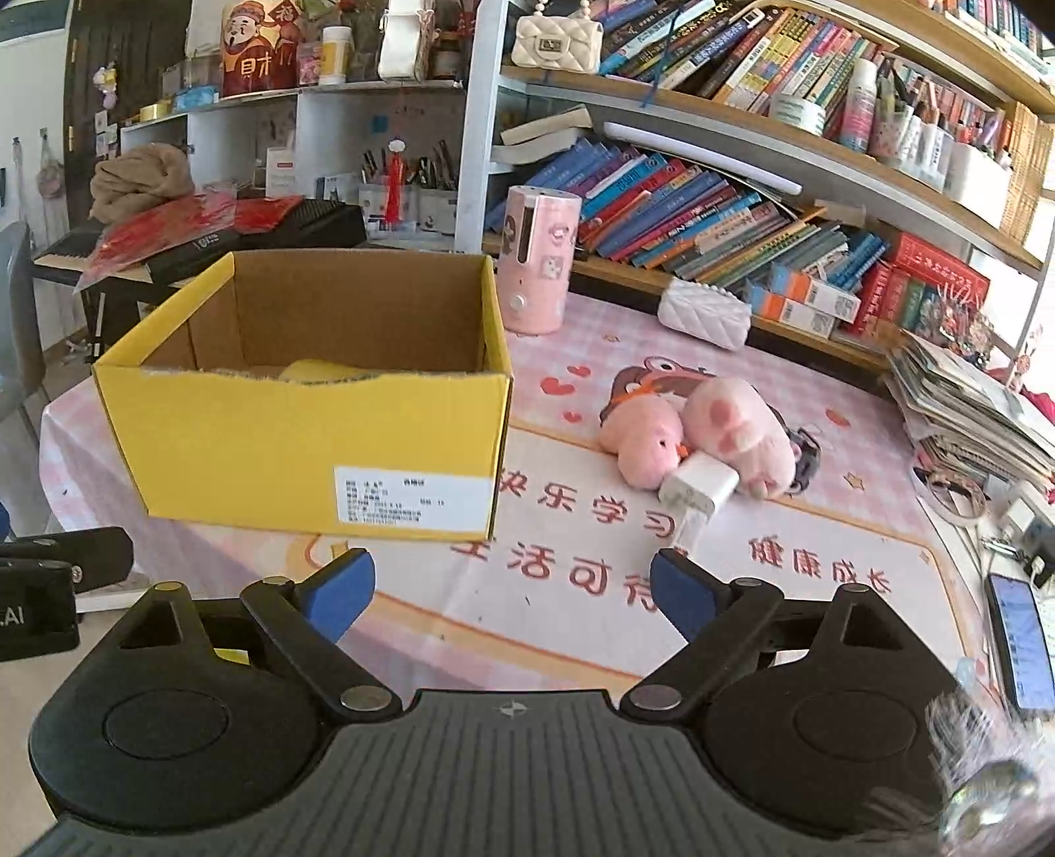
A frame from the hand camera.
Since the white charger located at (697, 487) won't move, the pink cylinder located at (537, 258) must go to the right in the image to meet it.
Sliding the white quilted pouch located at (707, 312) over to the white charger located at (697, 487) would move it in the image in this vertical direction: down.
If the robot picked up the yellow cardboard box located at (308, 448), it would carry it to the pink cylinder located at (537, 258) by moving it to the right in the frame.
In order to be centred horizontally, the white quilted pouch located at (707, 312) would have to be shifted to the left.
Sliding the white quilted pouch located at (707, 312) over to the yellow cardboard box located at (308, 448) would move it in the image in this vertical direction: down.
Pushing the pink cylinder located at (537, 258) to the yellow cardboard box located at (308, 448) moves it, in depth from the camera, closer
